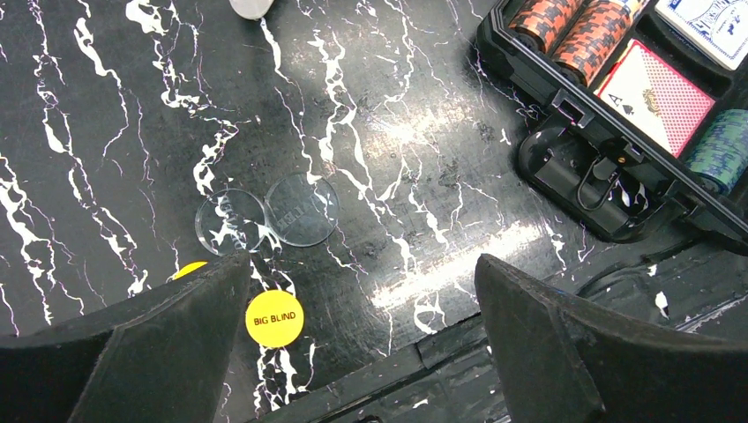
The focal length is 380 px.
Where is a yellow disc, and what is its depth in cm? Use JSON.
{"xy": [273, 310], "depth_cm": 31.9}
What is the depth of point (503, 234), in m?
0.339
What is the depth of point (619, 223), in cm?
32.5
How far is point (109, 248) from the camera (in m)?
0.314
